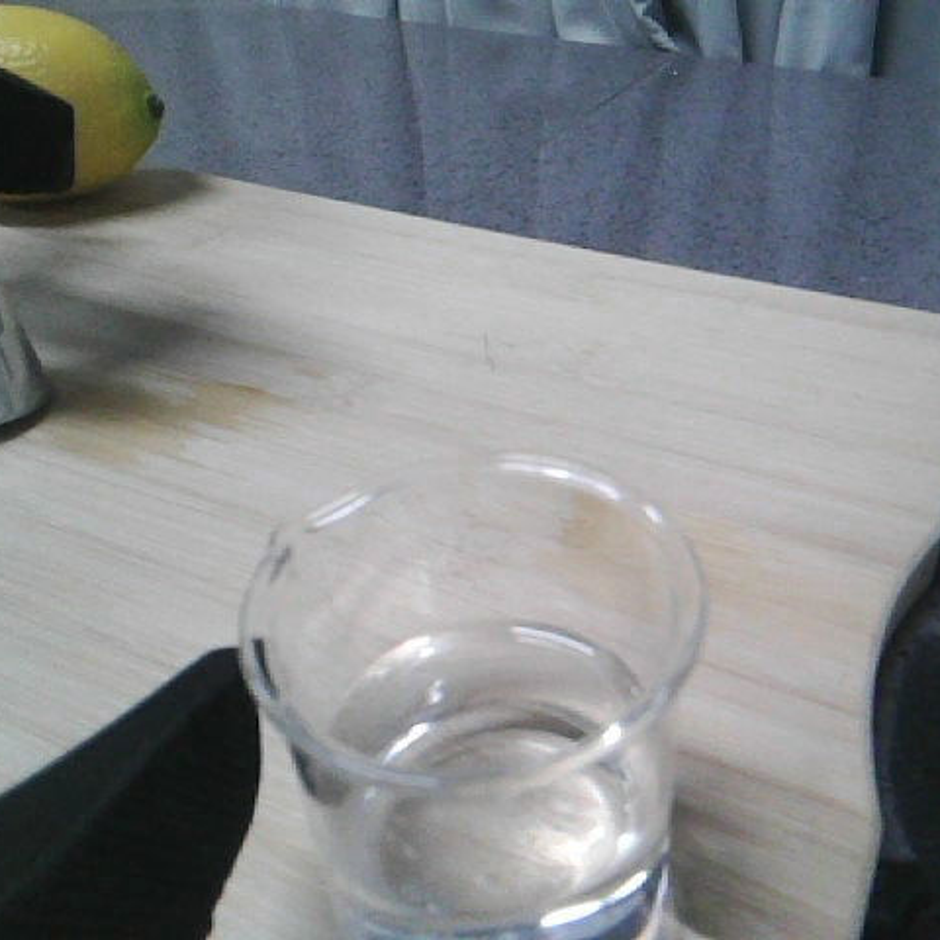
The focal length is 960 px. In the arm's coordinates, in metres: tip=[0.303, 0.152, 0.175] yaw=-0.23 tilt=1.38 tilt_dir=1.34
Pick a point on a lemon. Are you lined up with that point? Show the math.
Lemon: pixel (46, 47)
Where the gripper would land if lowered vertically: (599, 868)
Error right in the image ≈ -0.168 m
Error up in the image ≈ 0.247 m
Image right, in the arm's axes = (cos(yaw), sin(yaw)) = (cos(-0.23), sin(-0.23)) = (0.974, -0.228)
Image up, in the arm's axes = (-sin(yaw), cos(yaw)) = (0.228, 0.974)
Move = error right × image right + error up × image up = -0.168 × (0.974, -0.228) + 0.247 × (0.228, 0.974) = (-0.107, 0.279) m
Goal = tip + move = (0.303, 0.152) + (-0.107, 0.279) = (0.196, 0.431) m
Distance to move = √((-0.107)² + 0.279²) = 0.299 m
Lined up (within 0.02 m)? 0.299 ≥ 0.02, so no
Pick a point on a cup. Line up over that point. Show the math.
Cup: pixel (472, 635)
Where the gripper would land if lowered vertically: (599, 868)
Error right in the image ≈ -0.020 m
Error up in the image ≈ 0.031 m
Image right, in the arm's axes = (cos(yaw), sin(yaw)) = (cos(-0.23), sin(-0.23)) = (0.974, -0.228)
Image up, in the arm's axes = (-sin(yaw), cos(yaw)) = (0.228, 0.974)
Move = error right × image right + error up × image up = -0.020 × (0.974, -0.228) + 0.031 × (0.228, 0.974) = (-0.012, 0.035) m
Goal = tip + move = (0.303, 0.152) + (-0.012, 0.035) = (0.291, 0.187) m
Distance to move = √((-0.012)² + 0.035²) = 0.037 m
Lined up already (within 0.02 m)? 0.037 ≥ 0.02, so no
